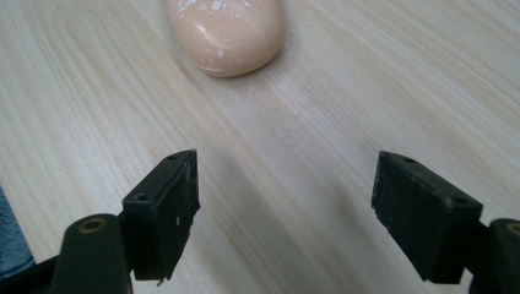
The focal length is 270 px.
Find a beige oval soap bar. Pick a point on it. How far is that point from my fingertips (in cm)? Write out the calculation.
Where the fingertips would meet: pixel (280, 162), depth ≈ 11.2 cm
Beige oval soap bar: pixel (229, 31), depth ≈ 12.1 cm
Forward = object depth - fingertip depth = 12.1 - 11.2 = 0.9 cm
Right of the fingertips ≈ -2.2 cm
Down from the fingertips ≈ -5.9 cm
Straight-line distance = √(forward² + right² + down²) = √(0.9² + (-2.2)² + (-5.9)²) = 6.4 cm
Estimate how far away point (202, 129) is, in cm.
13.7
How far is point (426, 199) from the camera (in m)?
0.070
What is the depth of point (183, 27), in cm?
12.7
